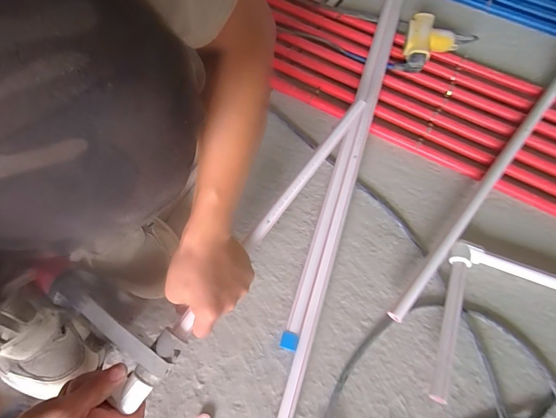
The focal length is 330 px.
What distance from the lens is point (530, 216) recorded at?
56.8 centimetres

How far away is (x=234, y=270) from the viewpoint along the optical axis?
0.395m

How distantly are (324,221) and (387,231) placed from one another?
108 mm

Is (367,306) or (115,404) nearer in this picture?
(115,404)

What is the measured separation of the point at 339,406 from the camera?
0.439m

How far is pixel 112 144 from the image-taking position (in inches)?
4.72

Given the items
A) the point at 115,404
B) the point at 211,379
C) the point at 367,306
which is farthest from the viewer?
the point at 367,306

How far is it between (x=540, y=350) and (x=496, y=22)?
0.721 metres

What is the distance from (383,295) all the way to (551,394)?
0.246 m

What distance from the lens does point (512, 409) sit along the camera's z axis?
43.9 cm

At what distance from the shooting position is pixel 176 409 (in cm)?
43.6

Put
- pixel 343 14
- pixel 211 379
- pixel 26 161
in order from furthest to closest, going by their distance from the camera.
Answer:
pixel 343 14 > pixel 211 379 > pixel 26 161

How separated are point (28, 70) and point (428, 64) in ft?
2.448

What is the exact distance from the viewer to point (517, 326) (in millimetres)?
493

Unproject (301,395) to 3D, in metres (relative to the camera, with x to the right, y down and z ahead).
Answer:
(0.032, 0.250, 0.447)

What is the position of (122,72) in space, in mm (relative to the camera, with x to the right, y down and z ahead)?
(-54, -47, 115)

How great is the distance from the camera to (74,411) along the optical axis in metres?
0.323

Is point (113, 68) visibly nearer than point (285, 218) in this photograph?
Yes

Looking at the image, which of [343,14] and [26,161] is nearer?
[26,161]

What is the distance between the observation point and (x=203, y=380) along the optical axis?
45.2 cm

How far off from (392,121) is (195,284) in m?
0.479

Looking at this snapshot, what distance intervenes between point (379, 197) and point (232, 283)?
312mm

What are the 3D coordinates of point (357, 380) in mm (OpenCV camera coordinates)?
(109, 233, 454)
